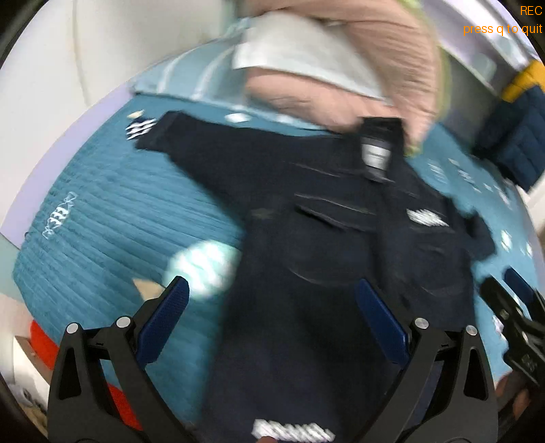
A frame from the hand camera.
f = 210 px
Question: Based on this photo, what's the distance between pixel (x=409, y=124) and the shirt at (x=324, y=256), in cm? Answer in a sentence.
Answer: Measured in 3D, the distance from pixel (x=409, y=124) to the shirt at (x=324, y=256) is 39.0 centimeters.

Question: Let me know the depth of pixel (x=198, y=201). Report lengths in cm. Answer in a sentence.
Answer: Pixel (x=198, y=201) has a depth from the camera of 27.4 centimeters.

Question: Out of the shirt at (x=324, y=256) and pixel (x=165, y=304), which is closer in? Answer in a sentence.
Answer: Comparing the shirt at (x=324, y=256) with pixel (x=165, y=304), the nearer to the camera is pixel (x=165, y=304).

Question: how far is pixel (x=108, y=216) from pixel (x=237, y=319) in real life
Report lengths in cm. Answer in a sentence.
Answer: The straight-line distance between pixel (x=237, y=319) and pixel (x=108, y=216) is 22.7 centimeters.

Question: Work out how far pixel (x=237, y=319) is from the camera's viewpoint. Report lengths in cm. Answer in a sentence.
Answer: The scene depth at pixel (x=237, y=319) is 19.2 centimeters.

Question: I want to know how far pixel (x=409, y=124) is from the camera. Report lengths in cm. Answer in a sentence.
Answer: The scene depth at pixel (x=409, y=124) is 37.4 centimeters.

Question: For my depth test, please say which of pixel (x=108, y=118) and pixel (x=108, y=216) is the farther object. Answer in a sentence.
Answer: Between pixel (x=108, y=118) and pixel (x=108, y=216), the one lying at greater depth is pixel (x=108, y=118).

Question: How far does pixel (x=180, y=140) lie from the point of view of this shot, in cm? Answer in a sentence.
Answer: Seen from the camera, pixel (x=180, y=140) lies at a depth of 30.1 centimeters.

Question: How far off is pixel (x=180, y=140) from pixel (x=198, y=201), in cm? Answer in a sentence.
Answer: The segment joining pixel (x=198, y=201) and pixel (x=180, y=140) has a length of 11.9 centimeters.

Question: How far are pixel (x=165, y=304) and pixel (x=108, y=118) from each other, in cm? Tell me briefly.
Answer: Straight-line distance, pixel (x=165, y=304) to pixel (x=108, y=118): 49.7 centimeters.

